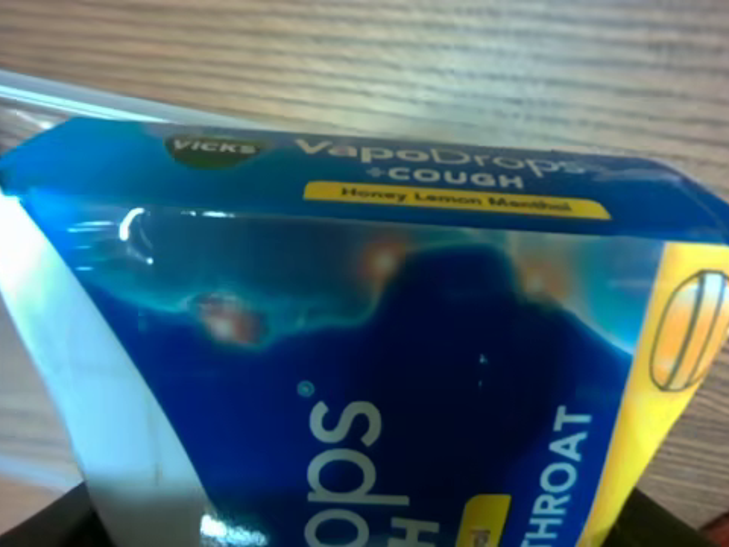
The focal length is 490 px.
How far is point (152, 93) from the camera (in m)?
0.24
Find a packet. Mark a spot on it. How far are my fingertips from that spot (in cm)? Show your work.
Where the fingertips would meet: pixel (351, 452), depth ~ 9.5 cm
Packet: pixel (375, 336), depth ~ 5.1 cm
Ahead = object depth - fingertip depth = 5.1 - 9.5 = -4.4 cm
Right of the fingertips ~ 0.3 cm
Down from the fingertips ~ -2.8 cm
Distance = sqrt(ahead**2 + right**2 + down**2) = sqrt((-4.4)**2 + 0.3**2 + (-2.8)**2) = 5.2 cm
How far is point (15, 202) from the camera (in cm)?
4.7
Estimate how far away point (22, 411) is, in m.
0.29
